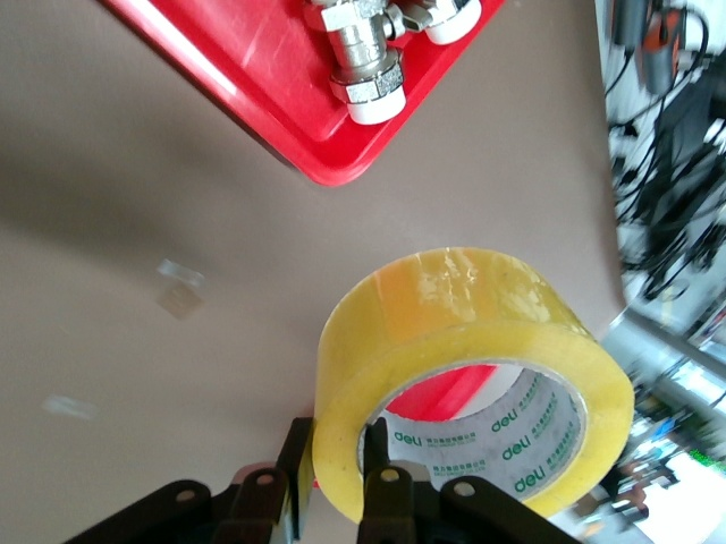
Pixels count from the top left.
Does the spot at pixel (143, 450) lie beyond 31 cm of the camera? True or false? true
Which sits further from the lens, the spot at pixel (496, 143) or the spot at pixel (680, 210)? the spot at pixel (680, 210)
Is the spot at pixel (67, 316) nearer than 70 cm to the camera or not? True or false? true
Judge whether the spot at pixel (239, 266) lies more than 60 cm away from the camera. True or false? false
